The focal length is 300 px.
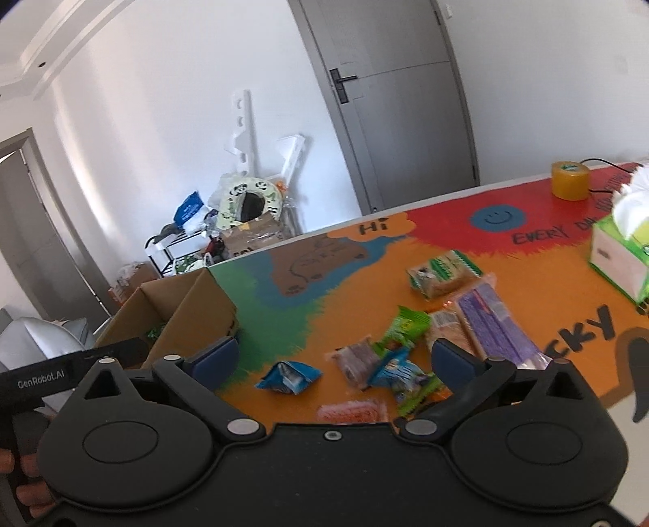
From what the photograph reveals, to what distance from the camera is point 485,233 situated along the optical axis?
42.0cm

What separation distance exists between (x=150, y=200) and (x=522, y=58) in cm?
255.0

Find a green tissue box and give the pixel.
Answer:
[617, 260]

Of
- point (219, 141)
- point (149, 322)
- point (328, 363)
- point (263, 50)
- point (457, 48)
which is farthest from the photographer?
point (219, 141)

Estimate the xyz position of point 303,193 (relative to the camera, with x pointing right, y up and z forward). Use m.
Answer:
(-0.203, 0.507, 2.029)

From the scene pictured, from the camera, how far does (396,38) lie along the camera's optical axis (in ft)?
4.739

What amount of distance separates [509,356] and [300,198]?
194.8 cm

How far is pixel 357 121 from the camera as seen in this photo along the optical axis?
69.29 inches

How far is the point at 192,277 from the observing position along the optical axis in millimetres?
383

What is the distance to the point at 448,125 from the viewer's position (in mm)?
1735

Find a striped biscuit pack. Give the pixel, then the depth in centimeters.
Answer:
[442, 274], 34.8 centimeters

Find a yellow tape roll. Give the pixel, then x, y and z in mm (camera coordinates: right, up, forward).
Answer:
[570,181], at (414, 151, 394)

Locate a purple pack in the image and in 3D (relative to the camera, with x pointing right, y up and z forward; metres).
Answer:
(495,324), at (0.149, -0.053, 0.247)

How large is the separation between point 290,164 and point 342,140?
1.207 ft

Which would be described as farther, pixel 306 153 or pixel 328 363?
pixel 306 153

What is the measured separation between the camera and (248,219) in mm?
1818

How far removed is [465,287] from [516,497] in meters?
0.336

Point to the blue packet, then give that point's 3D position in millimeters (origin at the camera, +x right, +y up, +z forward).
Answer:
(288, 377), at (-44, -109, 286)

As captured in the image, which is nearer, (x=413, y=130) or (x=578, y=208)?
(x=578, y=208)

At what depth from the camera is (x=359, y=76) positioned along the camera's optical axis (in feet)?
5.250

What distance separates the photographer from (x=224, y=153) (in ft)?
6.152

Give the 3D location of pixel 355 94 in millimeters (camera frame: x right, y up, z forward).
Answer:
(142, 1071, 1662)
